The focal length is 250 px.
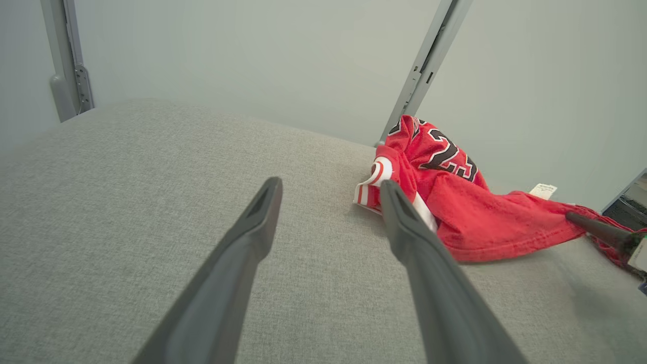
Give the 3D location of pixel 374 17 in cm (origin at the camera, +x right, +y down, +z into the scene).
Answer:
(14.1, -42.8, 67.4)

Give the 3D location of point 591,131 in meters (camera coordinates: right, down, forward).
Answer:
(0.978, -0.148, 0.852)

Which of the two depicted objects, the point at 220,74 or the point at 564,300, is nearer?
the point at 564,300

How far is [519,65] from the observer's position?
741 mm

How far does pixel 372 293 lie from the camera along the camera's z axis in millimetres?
217

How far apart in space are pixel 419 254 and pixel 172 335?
0.065m

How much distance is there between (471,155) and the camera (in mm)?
907

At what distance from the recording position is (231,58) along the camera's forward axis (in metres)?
0.721

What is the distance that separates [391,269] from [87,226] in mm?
272

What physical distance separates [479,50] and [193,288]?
915 millimetres

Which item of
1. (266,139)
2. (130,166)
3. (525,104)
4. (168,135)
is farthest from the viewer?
(525,104)

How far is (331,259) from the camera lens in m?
0.234

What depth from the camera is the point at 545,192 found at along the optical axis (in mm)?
359

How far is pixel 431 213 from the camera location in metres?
0.276

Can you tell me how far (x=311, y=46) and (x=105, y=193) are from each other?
0.640m

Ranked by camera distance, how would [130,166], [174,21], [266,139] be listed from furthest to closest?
[174,21]
[266,139]
[130,166]

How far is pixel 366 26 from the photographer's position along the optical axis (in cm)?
68.4

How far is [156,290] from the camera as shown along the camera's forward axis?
0.571 feet

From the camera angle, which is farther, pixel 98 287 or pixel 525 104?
pixel 525 104

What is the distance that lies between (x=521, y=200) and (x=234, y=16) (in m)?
0.765

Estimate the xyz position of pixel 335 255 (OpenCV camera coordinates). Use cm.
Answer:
(1.2, 8.0, 23.8)

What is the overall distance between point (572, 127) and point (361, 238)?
105.8 centimetres

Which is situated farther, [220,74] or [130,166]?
[220,74]
